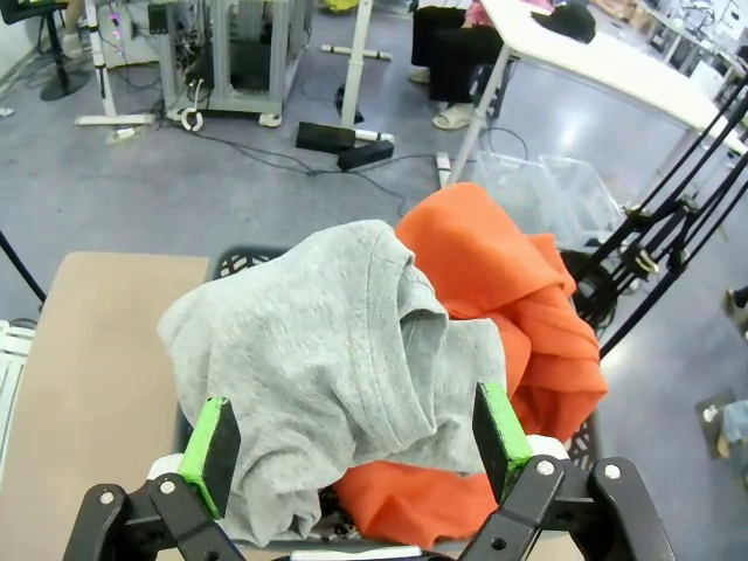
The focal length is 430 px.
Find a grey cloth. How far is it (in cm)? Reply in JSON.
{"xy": [331, 345], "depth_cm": 19.2}
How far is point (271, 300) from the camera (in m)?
0.194
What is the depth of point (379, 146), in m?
1.912
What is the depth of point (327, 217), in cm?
170.2
